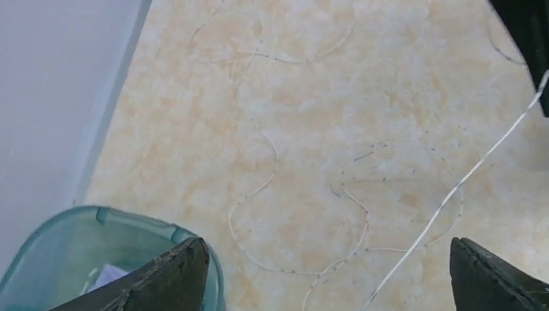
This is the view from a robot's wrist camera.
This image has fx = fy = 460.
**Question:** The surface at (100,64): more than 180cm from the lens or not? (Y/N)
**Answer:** N

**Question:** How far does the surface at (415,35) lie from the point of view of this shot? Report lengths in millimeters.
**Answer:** Around 593mm.

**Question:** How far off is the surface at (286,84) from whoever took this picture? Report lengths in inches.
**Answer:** I'd say 24.5in.

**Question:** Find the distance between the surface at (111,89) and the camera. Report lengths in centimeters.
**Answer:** The depth is 73.0cm.

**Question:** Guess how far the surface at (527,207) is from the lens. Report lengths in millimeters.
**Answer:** About 443mm from the camera.

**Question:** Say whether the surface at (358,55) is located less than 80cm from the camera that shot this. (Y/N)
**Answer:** Y

